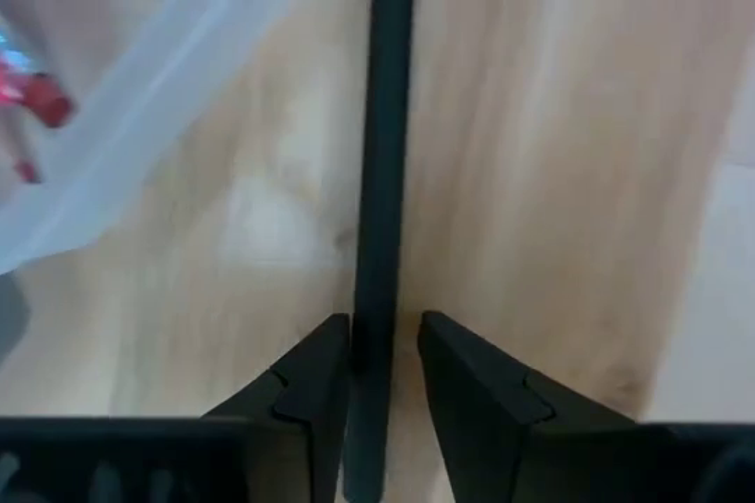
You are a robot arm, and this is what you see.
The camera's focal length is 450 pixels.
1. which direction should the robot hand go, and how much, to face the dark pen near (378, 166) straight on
left 3mm, then up 39mm
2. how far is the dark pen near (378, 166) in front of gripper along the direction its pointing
approx. 9mm
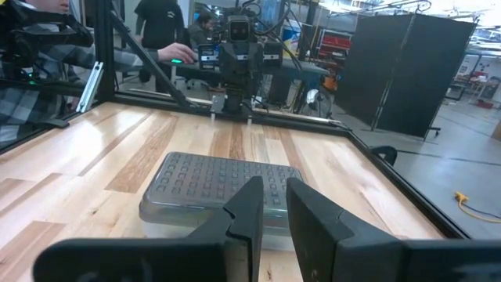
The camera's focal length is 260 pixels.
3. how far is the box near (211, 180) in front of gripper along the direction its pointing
approx. 193mm
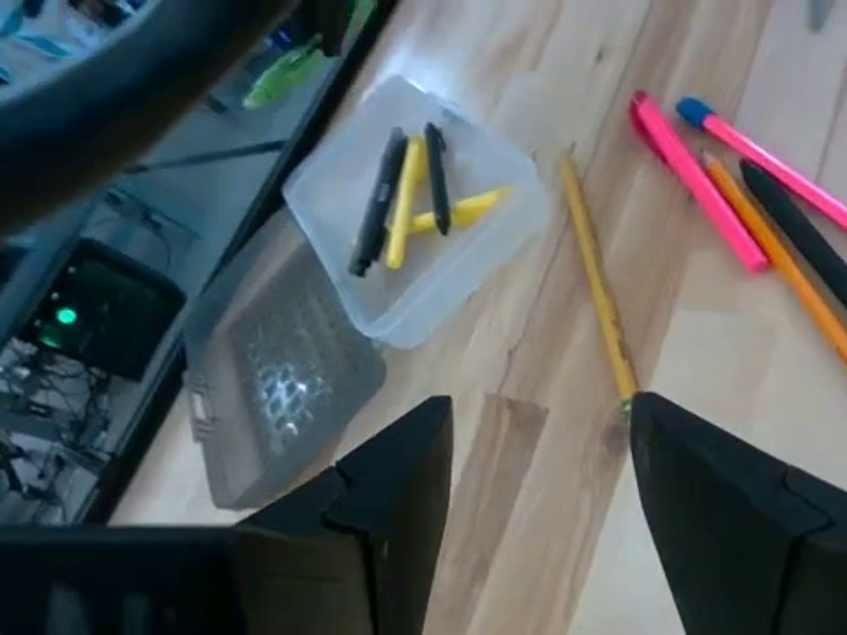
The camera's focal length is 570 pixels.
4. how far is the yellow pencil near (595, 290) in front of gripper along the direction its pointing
approx. 174mm
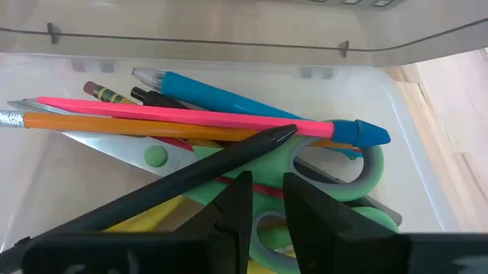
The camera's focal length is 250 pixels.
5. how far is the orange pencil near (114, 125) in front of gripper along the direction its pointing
approx. 12mm
